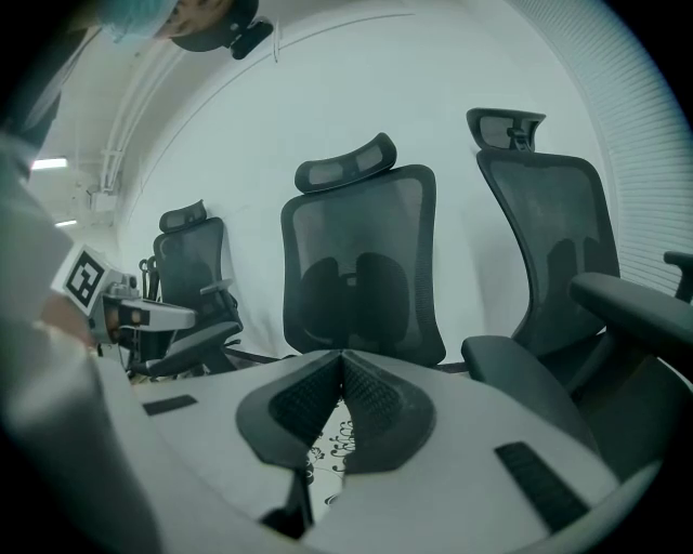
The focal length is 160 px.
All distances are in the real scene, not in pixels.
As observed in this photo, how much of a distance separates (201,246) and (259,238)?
38.5 centimetres

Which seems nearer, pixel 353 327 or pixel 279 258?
pixel 353 327

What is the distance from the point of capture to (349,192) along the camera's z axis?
481mm

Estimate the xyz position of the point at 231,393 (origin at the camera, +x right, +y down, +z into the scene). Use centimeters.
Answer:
(-4.4, 4.6, 4.7)

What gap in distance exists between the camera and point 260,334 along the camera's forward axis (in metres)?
0.966

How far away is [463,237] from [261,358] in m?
1.413

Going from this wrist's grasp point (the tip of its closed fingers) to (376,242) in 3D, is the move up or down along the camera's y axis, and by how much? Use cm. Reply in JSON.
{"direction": "up", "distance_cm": 13.6}

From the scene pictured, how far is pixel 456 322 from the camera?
2.121 feet

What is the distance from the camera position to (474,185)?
492mm

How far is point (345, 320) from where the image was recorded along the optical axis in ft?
1.458

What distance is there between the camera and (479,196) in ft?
1.631

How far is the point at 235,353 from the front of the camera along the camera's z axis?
1.116 metres

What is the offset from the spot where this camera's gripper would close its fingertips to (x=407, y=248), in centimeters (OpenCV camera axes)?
(15.8, -11.7, 27.8)

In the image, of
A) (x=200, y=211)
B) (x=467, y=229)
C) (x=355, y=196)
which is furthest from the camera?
(x=200, y=211)

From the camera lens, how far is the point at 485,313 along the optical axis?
23.57 inches

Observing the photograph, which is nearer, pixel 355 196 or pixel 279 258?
pixel 355 196

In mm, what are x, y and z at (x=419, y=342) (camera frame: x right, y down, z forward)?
(181, 167, 365)

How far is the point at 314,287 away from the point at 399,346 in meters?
0.286

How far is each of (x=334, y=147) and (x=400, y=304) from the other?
67.0 cm

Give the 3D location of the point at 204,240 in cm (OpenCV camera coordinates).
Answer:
(-82.5, -19.6, 76.6)

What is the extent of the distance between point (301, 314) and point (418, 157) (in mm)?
715

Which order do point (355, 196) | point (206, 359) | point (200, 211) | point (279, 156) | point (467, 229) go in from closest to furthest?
point (206, 359) < point (355, 196) < point (467, 229) < point (279, 156) < point (200, 211)

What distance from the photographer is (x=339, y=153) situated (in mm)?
591

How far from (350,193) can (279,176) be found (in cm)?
43.5

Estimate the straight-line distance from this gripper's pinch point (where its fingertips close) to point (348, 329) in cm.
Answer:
35.4

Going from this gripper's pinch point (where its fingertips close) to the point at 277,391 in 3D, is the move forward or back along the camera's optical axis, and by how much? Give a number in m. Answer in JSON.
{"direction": "back", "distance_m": 0.054}
